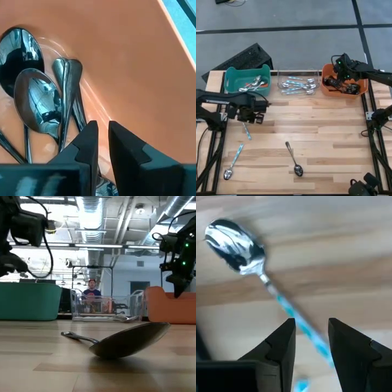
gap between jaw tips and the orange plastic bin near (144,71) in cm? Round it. 6 cm from the fingertips.
